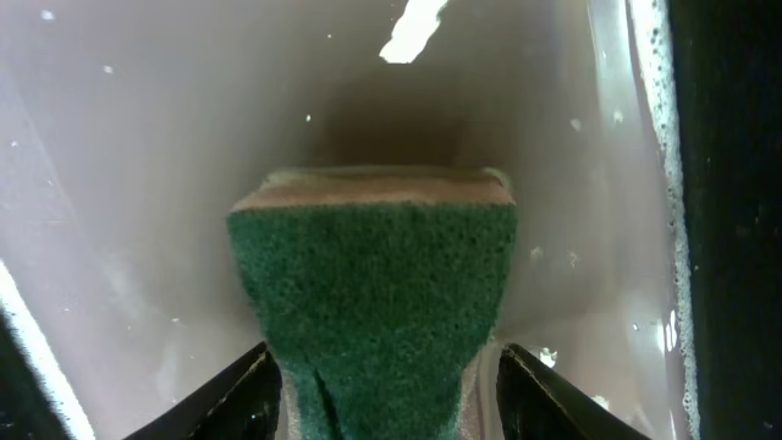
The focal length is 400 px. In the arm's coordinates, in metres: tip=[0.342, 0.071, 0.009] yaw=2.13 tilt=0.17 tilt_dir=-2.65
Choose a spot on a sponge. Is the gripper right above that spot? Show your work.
Sponge: at (373, 246)
Where the gripper would land: (386, 364)
Error right in the image: about -0.002 m
Error up in the image: about 0.036 m
Image right, in the arm's axes = (cos(yaw), sin(yaw)) = (cos(2.13), sin(2.13)) = (-0.531, 0.848)
Image up, in the arm's axes = (-sin(yaw), cos(yaw)) = (-0.848, -0.531)
Move = error right * image right + error up * image up = -0.002 * (-0.531, 0.848) + 0.036 * (-0.848, -0.531) = (-0.029, -0.021) m
Target = tip + move = (0.342, 0.071) + (-0.029, -0.021) = (0.313, 0.050) m
Distance to move = sqrt((-0.029)^2 + (-0.021)^2) = 0.036 m
Lined up (within 0.02 m)? 0.036 >= 0.02, so no
